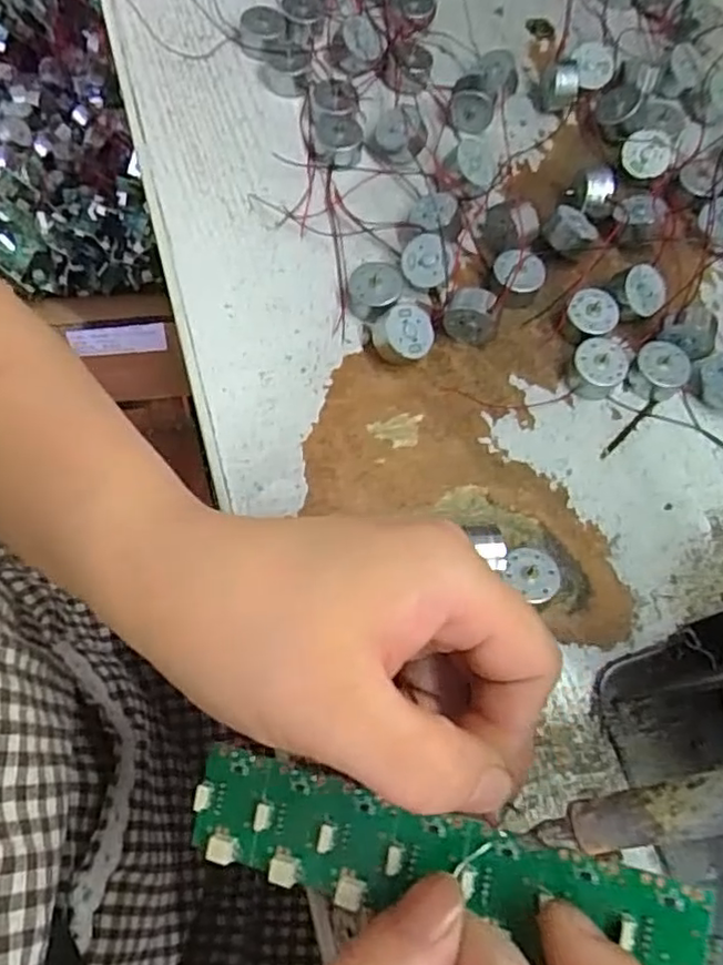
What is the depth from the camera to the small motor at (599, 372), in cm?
30.2
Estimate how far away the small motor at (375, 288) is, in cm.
30.9
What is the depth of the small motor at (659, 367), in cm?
30.6
